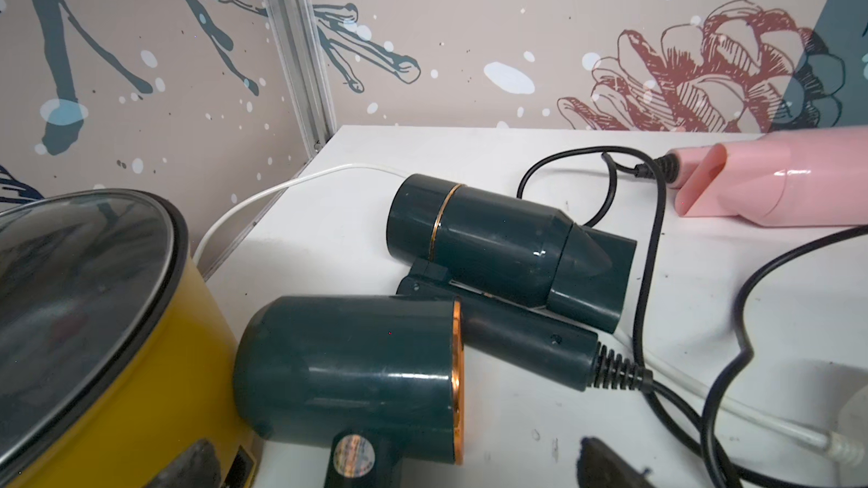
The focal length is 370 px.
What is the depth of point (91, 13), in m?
0.280
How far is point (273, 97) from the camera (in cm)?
48.1
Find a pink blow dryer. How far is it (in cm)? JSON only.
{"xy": [830, 178], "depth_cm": 24.3}
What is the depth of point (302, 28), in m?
0.475
